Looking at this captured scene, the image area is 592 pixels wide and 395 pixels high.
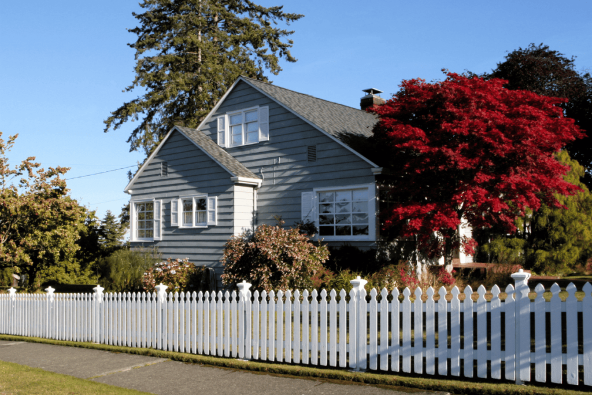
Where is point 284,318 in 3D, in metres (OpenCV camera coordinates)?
(-0.16, 1.76, 7.32)

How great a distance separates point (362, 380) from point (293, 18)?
32.2 metres

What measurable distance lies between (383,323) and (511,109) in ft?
25.1

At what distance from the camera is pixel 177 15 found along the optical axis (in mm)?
31500

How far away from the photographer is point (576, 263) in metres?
18.0

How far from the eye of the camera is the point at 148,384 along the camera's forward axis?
675cm

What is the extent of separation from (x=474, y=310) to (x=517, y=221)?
1282cm

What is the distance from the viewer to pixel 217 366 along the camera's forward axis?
297 inches

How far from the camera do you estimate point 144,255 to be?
1719 cm

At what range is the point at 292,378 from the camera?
6648 millimetres

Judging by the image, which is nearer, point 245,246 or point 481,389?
point 481,389

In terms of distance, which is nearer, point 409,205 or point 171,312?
point 171,312

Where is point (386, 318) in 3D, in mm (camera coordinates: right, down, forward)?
(1159, 1556, 6426)

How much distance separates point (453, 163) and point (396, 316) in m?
5.91

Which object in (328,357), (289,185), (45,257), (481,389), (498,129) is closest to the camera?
(481,389)

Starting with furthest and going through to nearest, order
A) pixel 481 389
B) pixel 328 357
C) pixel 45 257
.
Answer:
pixel 45 257 > pixel 328 357 > pixel 481 389

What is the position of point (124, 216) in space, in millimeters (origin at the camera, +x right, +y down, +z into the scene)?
(-11780, 1307, 34344)

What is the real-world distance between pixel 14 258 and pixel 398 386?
16317 millimetres

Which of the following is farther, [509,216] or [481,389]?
[509,216]

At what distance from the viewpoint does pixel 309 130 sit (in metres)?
15.5

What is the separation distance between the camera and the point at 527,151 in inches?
437

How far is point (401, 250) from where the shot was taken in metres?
14.8

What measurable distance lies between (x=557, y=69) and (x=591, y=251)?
36.1ft
